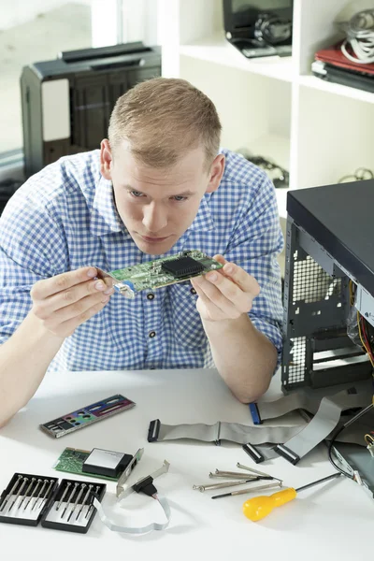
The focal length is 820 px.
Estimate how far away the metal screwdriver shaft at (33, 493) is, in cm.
119.7
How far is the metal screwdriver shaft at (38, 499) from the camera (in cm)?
119.5
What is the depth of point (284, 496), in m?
1.180
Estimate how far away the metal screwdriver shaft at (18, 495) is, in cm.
120.1
